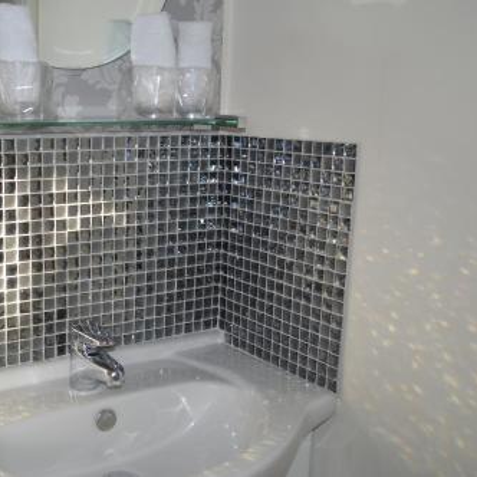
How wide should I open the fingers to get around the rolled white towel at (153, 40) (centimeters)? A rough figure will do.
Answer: 7 cm
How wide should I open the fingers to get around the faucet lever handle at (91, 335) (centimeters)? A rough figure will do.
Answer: 4 cm
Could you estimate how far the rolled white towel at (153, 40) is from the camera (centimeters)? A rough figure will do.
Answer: 172 cm
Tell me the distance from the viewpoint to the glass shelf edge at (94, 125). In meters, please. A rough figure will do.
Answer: 1.66 m
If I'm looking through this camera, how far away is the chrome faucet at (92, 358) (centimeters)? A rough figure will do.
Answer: 172 cm
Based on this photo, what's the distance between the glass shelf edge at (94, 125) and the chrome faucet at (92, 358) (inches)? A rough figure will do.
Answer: 14 in
